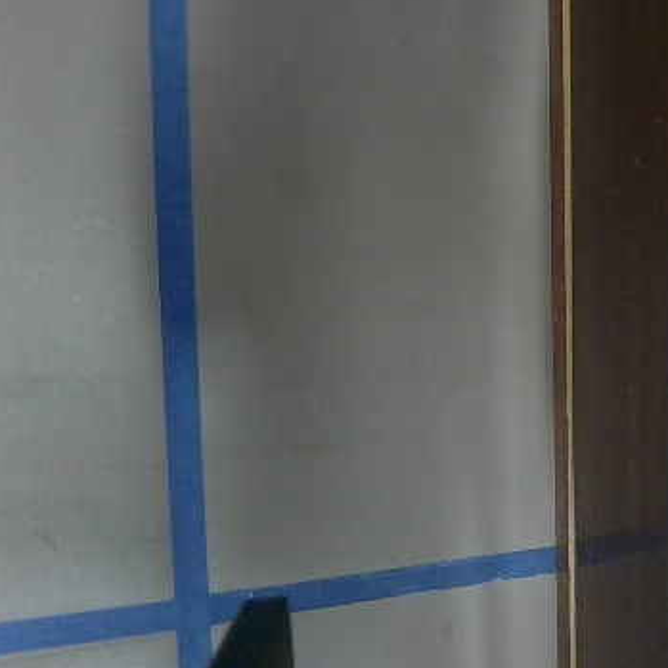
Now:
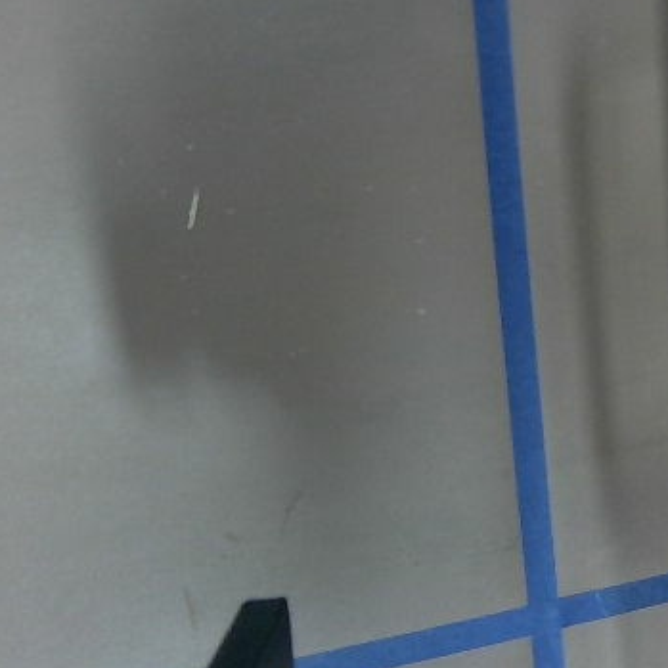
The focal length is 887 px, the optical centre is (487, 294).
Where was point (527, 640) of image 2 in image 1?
[172, 634]
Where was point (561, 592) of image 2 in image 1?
[212, 588]
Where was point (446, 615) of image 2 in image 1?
[85, 602]
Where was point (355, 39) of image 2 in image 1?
[18, 24]
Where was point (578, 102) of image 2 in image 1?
[255, 109]
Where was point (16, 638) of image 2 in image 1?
out of view
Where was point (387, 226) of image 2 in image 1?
[42, 210]
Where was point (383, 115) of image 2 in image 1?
[44, 101]
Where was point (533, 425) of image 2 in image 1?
[190, 420]
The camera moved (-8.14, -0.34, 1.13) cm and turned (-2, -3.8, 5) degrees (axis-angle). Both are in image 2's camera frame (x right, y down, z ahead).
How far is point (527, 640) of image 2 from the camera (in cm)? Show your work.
Same point in image 1: (172, 634)
Lens distortion: small
Corrected for the turn = (172, 634) rotated by (2, 3.8, -5) degrees = (269, 615)
Parallax in x = 269 - 527 = -258 px
Pixels from centre = 269 - 487 = -218 px
Depth = (focal length * move right - pixels from centre * move ahead) / parallax = (887 * (-8.14) - (-218) * 1.13) / (-258) = (-7220.18 - (-246.34)) / (-258) = -6973.84 / (-258) = 27.0 cm
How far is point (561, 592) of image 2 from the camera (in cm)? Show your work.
Same point in image 1: (212, 588)
Lens distortion: small
Corrected for the turn = (212, 588) rotated by (2, 3.8, -5) degrees = (302, 569)
Parallax in x = 302 - 561 = -259 px
Pixels from centre = 302 - 487 = -185 px
Depth = (focal length * move right - pixels from centre * move ahead) / parallax = (887 * (-8.14) - (-185) * 1.13) / (-259) = (-7220.18 - (-209.05)) / (-259) = -7011.13 / (-259) = 27.1 cm
